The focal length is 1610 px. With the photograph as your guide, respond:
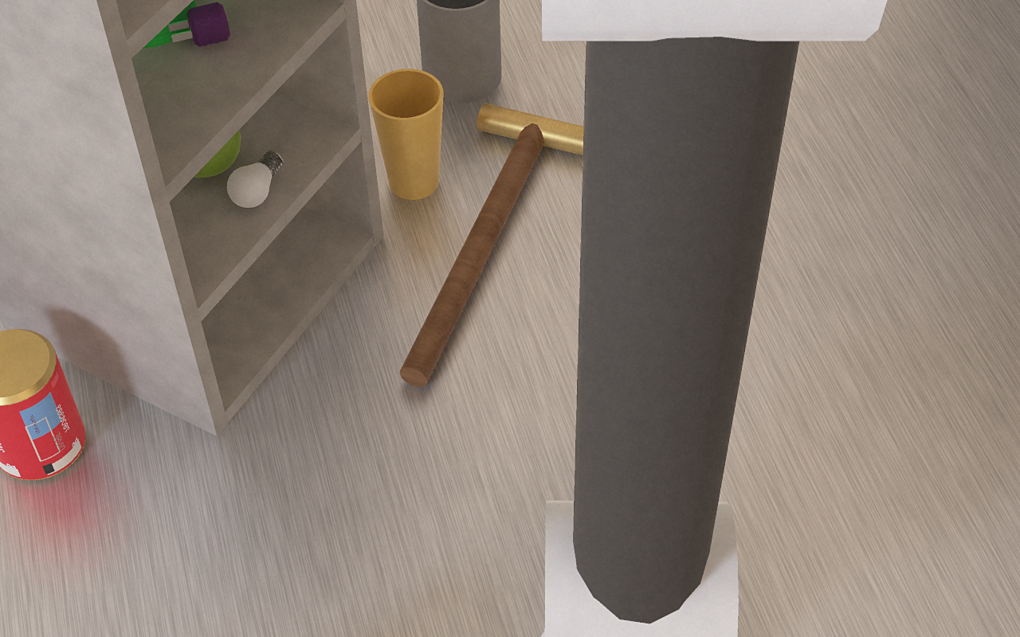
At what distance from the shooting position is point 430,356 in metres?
1.34

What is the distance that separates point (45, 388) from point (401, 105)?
1.390 feet

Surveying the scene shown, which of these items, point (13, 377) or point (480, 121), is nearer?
point (13, 377)

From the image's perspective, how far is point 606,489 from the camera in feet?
2.86

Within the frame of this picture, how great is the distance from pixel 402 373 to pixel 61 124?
37.2cm

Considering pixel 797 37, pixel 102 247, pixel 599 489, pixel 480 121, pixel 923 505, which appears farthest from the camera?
pixel 480 121

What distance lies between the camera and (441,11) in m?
1.48

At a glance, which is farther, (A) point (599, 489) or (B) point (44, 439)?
(B) point (44, 439)

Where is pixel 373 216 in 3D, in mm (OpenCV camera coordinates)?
(-120, -90, 1421)

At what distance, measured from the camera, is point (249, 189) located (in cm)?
125.6

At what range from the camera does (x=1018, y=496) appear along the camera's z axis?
1270 millimetres

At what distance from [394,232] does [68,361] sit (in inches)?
12.10

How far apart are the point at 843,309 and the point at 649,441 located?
623mm

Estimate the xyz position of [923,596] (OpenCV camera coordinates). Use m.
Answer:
(0.311, 0.210, 1.215)

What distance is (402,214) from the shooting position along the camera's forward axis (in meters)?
1.47

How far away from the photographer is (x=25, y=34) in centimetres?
103.6

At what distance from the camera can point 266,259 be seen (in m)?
1.42
